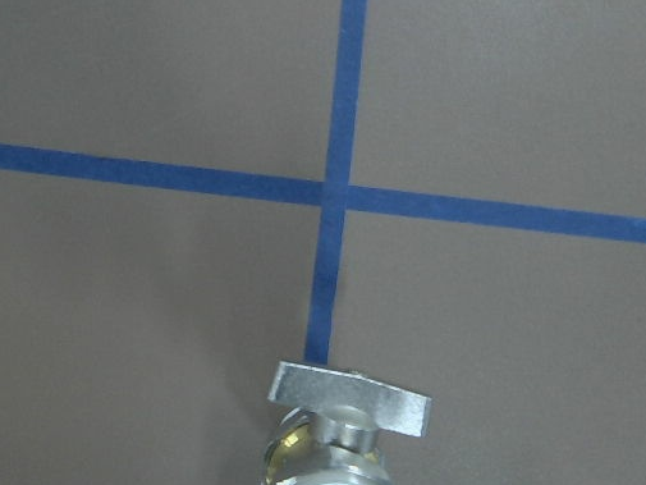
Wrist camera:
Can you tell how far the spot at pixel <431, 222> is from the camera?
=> about 24.2 centimetres
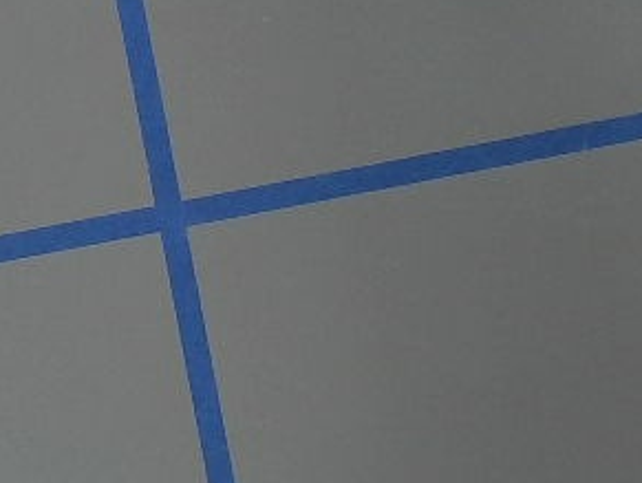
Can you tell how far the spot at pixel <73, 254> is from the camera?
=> about 37.9 centimetres
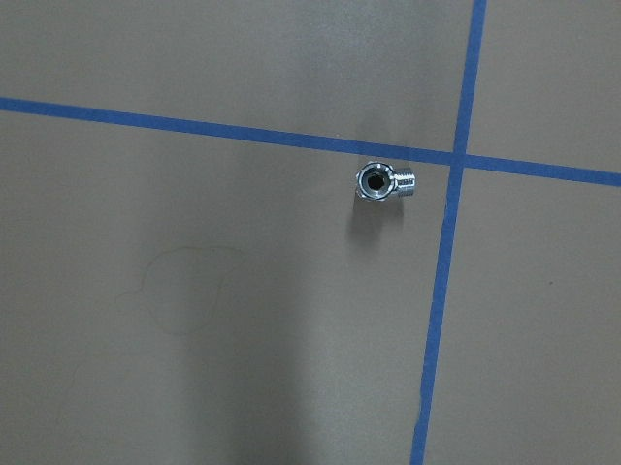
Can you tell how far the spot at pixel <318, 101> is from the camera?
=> about 34.3 centimetres
